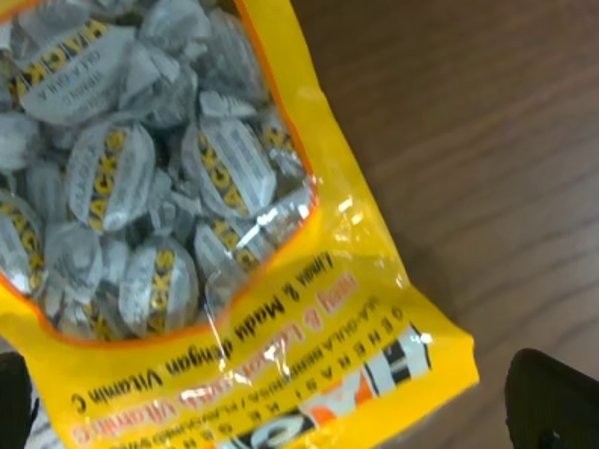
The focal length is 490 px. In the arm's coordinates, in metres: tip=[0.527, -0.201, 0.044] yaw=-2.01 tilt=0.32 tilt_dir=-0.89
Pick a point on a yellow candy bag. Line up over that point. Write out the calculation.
Yellow candy bag: pixel (79, 111)
Going straight down, the gripper lands at: (246, 338)
Error right in the picture: about -0.037 m
Error up in the picture: about 0.053 m
Picture right, in the arm's axes = (cos(yaw), sin(yaw)) = (cos(-2.01), sin(-2.01)) = (-0.425, -0.905)
Picture up, in the arm's axes = (-sin(yaw), cos(yaw)) = (0.905, -0.425)
Move = error right * picture right + error up * picture up = -0.037 * (-0.425, -0.905) + 0.053 * (0.905, -0.425) = (0.064, 0.011) m
Target = tip + move = (0.527, -0.201) + (0.064, 0.011) = (0.591, -0.190) m
Distance to move = sqrt(0.064^2 + 0.011^2) = 0.065 m
Lined up already (within 0.02 m)? 0.065 >= 0.02, so no
